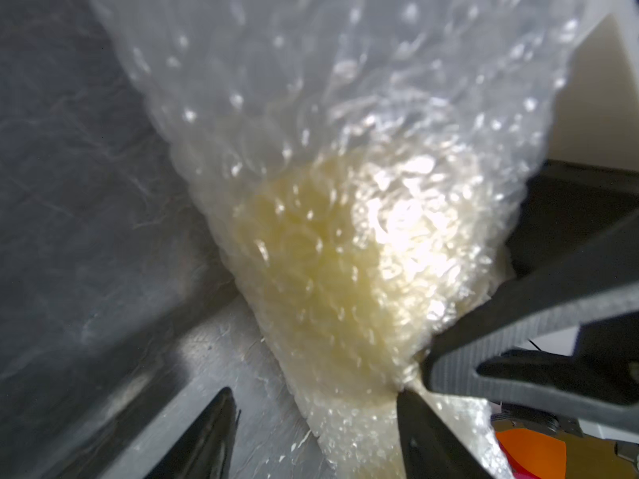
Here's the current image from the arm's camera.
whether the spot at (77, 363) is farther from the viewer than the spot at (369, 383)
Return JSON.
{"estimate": false}

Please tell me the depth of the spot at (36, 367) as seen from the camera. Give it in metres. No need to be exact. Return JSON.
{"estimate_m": 0.07}

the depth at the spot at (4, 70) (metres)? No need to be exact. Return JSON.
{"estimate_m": 0.06}

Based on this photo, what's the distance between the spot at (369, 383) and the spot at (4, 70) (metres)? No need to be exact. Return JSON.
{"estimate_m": 0.13}

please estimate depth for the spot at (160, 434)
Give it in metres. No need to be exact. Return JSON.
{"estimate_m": 0.09}

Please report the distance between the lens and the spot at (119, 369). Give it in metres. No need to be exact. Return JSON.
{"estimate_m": 0.08}

